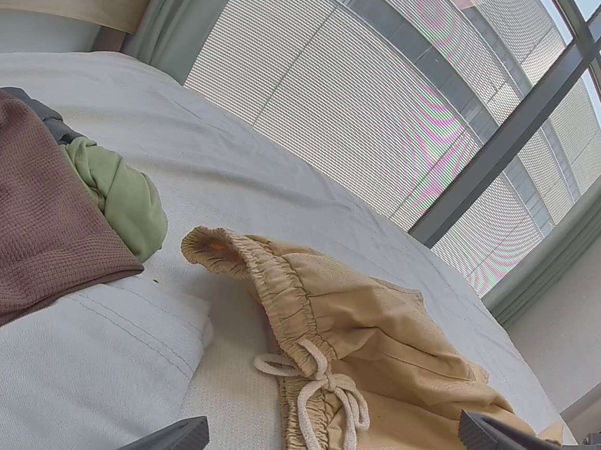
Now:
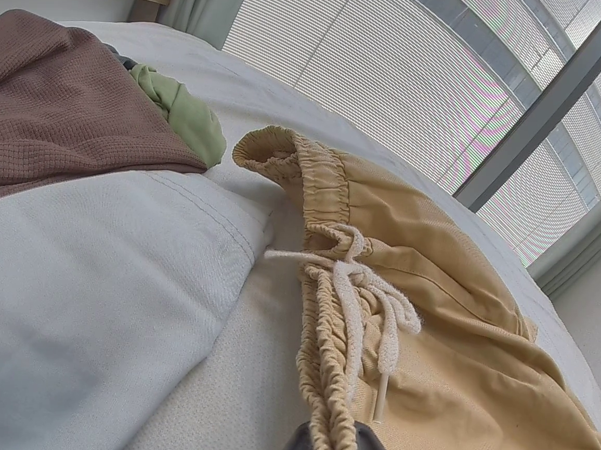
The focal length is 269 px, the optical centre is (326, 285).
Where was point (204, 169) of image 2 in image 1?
[142, 267]
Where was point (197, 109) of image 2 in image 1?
[135, 193]
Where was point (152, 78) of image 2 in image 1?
[89, 156]
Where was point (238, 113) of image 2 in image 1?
[188, 173]
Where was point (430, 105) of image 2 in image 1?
[390, 140]
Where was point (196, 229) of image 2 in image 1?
[129, 362]
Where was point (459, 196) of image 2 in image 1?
[416, 231]
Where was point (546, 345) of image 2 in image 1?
[500, 385]
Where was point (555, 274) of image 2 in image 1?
[511, 301]
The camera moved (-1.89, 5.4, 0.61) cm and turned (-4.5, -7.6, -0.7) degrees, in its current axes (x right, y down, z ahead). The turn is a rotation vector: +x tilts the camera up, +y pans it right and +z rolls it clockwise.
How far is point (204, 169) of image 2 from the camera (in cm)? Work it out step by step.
Same point in image 1: (142, 267)
Lens distortion: too large to triangulate
Estimated depth: about 16.4 cm
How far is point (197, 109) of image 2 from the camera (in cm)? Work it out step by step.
Same point in image 1: (135, 193)
Lens distortion: too large to triangulate
Estimated depth: about 17.7 cm
